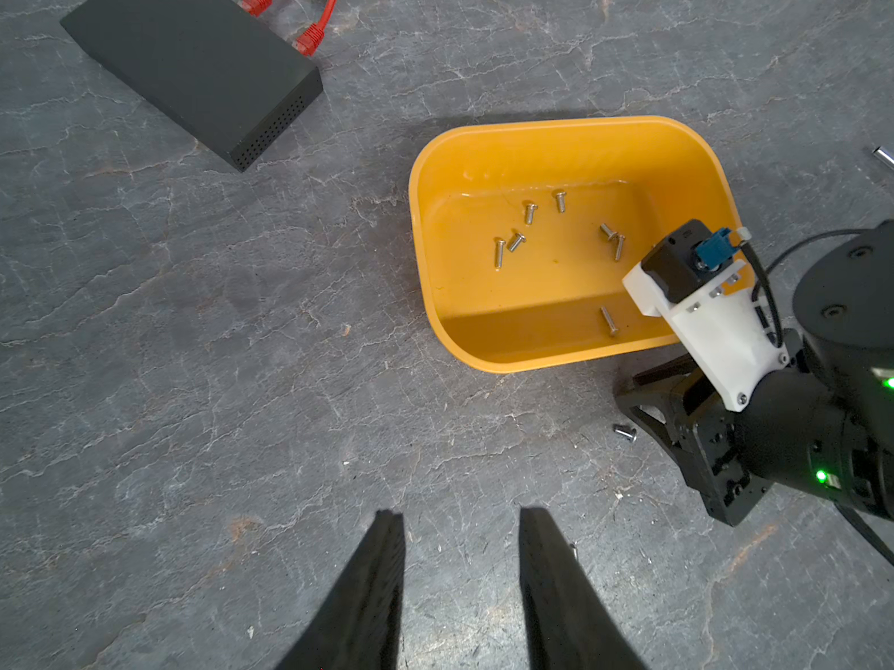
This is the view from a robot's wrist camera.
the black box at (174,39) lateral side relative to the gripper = Left
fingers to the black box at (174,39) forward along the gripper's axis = 29 centimeters
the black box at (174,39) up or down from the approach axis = Up
